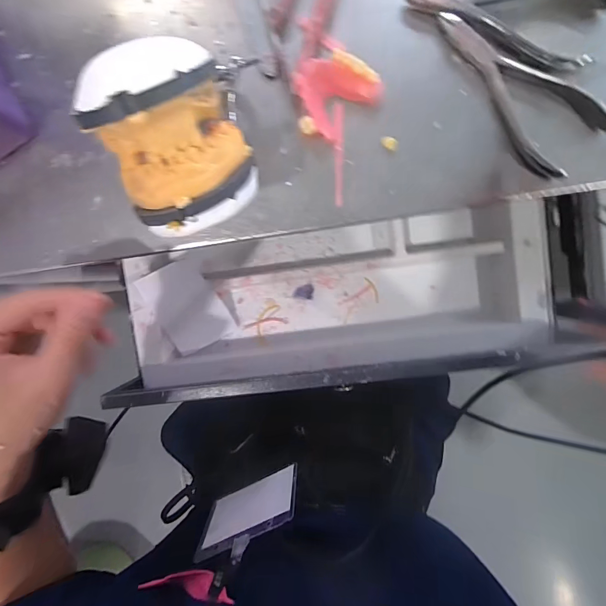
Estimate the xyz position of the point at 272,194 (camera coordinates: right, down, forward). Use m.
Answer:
(-0.022, -0.078, 0.276)

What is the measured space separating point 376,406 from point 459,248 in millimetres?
208

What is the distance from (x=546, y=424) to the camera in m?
1.084

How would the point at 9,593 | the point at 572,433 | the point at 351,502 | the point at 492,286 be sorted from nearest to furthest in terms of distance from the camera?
the point at 9,593
the point at 351,502
the point at 492,286
the point at 572,433

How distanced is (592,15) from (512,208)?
0.170 metres

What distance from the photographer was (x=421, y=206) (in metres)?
0.274

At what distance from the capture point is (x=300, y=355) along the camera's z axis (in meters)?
0.429

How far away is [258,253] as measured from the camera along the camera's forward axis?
0.455 meters

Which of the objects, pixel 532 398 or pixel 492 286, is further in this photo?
pixel 532 398

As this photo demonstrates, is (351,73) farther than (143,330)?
No

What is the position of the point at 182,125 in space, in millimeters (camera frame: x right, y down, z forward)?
(-56, -82, 178)

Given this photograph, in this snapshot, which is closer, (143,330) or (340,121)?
(340,121)

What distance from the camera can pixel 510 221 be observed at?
0.400m

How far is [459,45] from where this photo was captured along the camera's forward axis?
0.833 ft

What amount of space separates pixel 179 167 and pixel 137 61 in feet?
0.172

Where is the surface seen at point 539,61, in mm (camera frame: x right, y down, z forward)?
(159, -163, 260)

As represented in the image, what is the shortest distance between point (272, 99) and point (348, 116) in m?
0.055

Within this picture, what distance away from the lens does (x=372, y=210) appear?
10.78 inches

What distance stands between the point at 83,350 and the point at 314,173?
0.634ft

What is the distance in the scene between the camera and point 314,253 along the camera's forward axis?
1.474ft

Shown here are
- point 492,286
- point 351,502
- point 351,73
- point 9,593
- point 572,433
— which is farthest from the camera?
point 572,433

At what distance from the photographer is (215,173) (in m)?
0.194

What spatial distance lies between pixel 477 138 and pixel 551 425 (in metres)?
1.094
